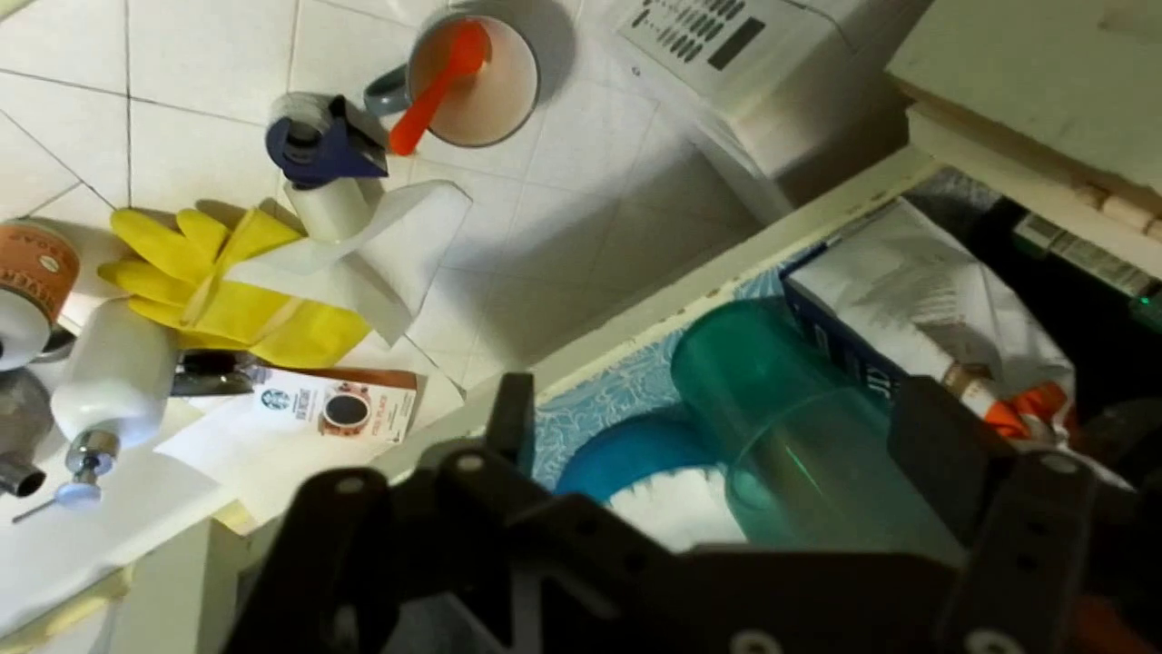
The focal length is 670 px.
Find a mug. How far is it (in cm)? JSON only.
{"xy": [490, 101], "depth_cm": 53.5}
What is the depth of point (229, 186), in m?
0.571
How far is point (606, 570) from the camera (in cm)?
8.3
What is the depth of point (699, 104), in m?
0.426
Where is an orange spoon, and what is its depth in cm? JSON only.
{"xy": [469, 44], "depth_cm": 52.9}
